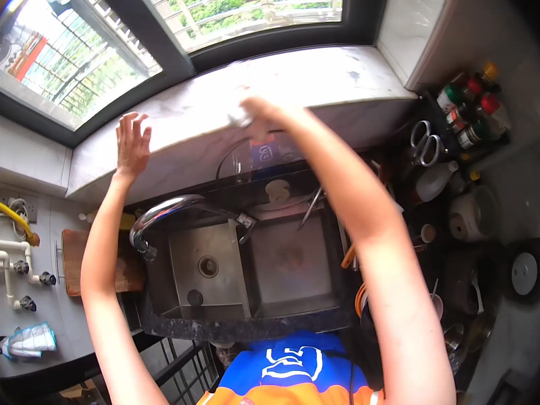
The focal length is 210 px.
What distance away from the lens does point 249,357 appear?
0.334 metres

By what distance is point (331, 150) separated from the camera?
0.851ft

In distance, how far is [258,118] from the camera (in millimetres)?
348

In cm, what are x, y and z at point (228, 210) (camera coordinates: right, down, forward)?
(-13.3, 2.6, 66.1)

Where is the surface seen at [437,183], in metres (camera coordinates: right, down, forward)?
(0.447, -0.052, 0.419)

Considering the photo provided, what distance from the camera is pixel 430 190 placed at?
0.437 m

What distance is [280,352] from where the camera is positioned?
13.48 inches

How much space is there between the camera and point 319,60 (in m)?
0.368

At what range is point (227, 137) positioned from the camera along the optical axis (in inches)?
17.38

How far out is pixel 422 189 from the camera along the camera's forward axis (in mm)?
468

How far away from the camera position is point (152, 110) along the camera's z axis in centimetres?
40.8

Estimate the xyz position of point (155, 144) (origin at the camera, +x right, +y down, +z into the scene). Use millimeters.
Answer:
(-243, -125, 384)

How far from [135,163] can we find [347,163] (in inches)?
14.82
